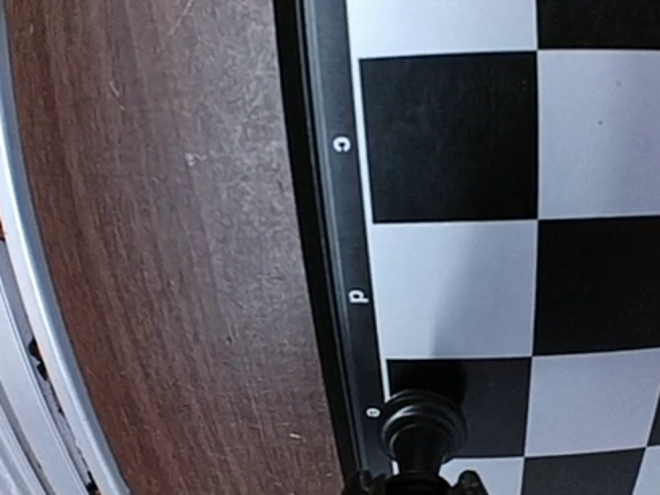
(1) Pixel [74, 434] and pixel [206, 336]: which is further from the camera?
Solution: pixel [74, 434]
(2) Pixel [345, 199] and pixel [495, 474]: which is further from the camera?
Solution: pixel [495, 474]
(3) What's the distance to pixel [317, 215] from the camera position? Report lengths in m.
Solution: 0.106 metres
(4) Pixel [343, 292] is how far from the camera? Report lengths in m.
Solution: 0.112 metres
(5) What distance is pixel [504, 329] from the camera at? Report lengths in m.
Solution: 0.108 metres
